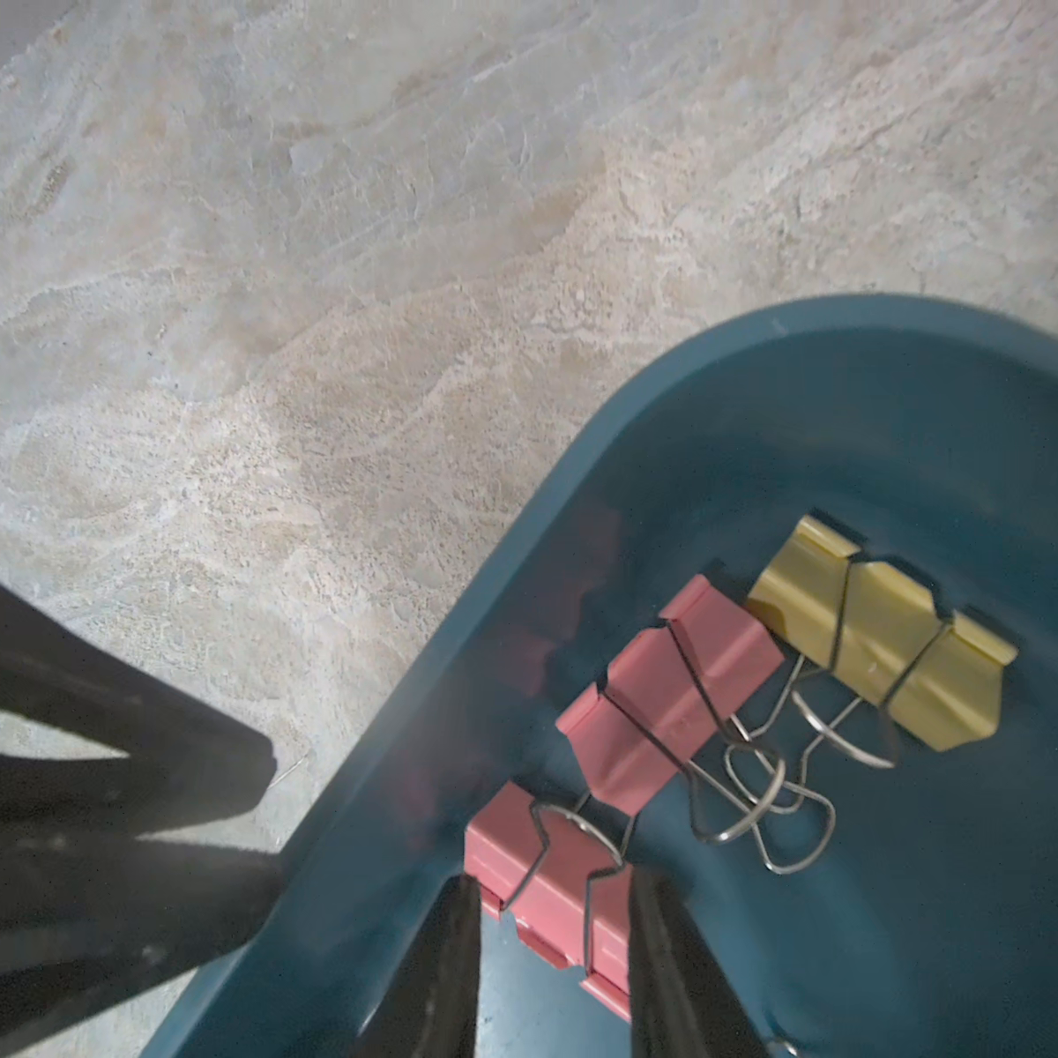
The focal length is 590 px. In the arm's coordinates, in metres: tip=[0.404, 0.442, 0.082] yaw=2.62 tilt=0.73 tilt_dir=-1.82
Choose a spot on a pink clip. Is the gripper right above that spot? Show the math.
Pink clip: at (505, 846)
Spot straight below the gripper: (604, 837)
Offset right in the image: about -0.022 m
Offset up in the image: about -0.001 m
Image right, in the arm's axes = (cos(yaw), sin(yaw)) = (cos(2.62), sin(2.62)) = (-0.867, 0.498)
Image up, in the arm's axes = (-sin(yaw), cos(yaw)) = (-0.498, -0.867)
Move = offset right * image right + offset up * image up = -0.022 * (-0.867, 0.498) + (-0.001) * (-0.498, -0.867) = (0.020, -0.010) m
Goal = tip + move = (0.404, 0.442) + (0.020, -0.010) = (0.424, 0.432) m
Length of the move = sqrt(0.020^2 + (-0.010)^2) = 0.022 m
Lined up (within 0.02 m)? 0.022 >= 0.02, so no
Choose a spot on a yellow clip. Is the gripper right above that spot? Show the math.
Yellow clip: at (793, 600)
Spot straight below the gripper: (604, 837)
Offset right in the image: about 0.044 m
Offset up in the image: about 0.050 m
Image right, in the arm's axes = (cos(yaw), sin(yaw)) = (cos(2.62), sin(2.62)) = (-0.867, 0.498)
Image up, in the arm's axes = (-sin(yaw), cos(yaw)) = (-0.498, -0.867)
Move = offset right * image right + offset up * image up = 0.044 * (-0.867, 0.498) + 0.050 * (-0.498, -0.867) = (-0.063, -0.021) m
Goal = tip + move = (0.404, 0.442) + (-0.063, -0.021) = (0.341, 0.421) m
Length of the move = sqrt((-0.063)^2 + (-0.021)^2) = 0.066 m
Lined up (within 0.02 m)? 0.066 >= 0.02, so no
